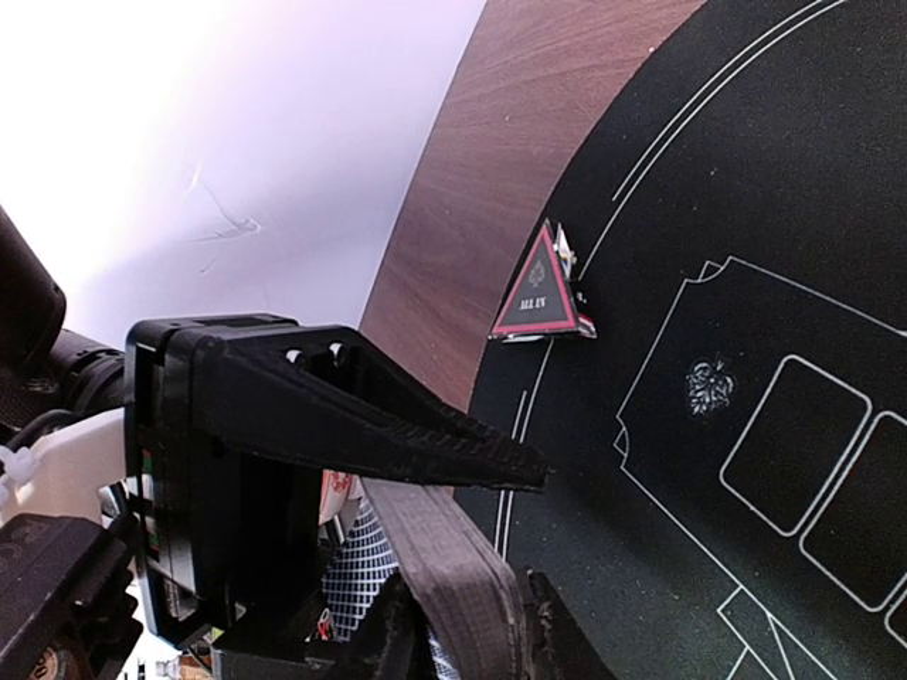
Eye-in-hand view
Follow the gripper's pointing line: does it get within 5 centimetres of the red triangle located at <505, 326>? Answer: Yep.
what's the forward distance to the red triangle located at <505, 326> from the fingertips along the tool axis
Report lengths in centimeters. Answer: About 15.8 centimetres.
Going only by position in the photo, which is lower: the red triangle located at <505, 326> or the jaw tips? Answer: The jaw tips.
